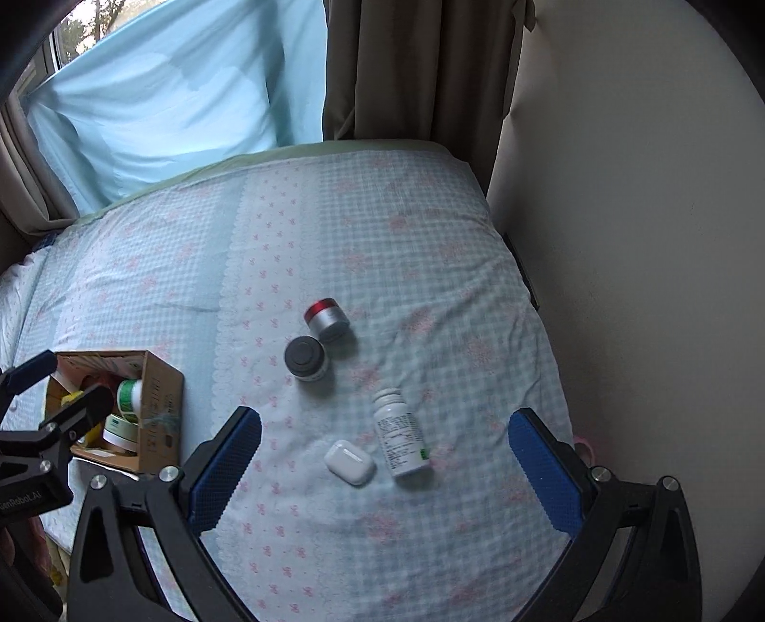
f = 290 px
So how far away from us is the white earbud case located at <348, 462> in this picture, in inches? 13.0 in, roughly.
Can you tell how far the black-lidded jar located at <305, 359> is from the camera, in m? Somewhere near 0.360 m.
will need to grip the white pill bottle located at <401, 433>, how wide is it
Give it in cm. Around 4.9 cm, I'd say.
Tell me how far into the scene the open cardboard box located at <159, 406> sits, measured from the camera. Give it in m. Roughly 0.308 m.
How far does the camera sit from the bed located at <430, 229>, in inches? It's about 20.2 in away.
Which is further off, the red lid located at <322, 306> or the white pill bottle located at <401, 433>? The red lid is the more distant one.
